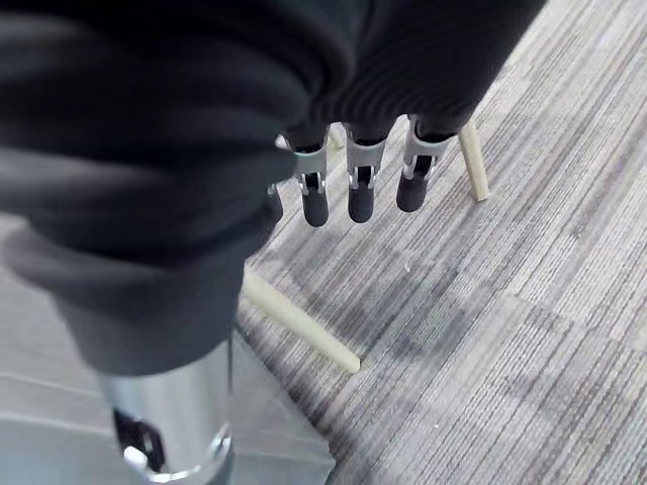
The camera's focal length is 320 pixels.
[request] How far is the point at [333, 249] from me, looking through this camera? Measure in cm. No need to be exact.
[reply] About 60 cm.
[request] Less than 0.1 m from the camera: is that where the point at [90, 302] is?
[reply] yes
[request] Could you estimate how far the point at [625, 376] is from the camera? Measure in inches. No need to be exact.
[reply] The depth is 12 in.
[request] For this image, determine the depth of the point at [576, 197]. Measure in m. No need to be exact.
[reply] The camera is 0.43 m from the point at [576, 197].
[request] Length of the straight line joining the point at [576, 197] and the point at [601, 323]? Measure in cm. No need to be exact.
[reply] Best guess: 18 cm.
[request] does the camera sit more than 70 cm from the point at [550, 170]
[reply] no
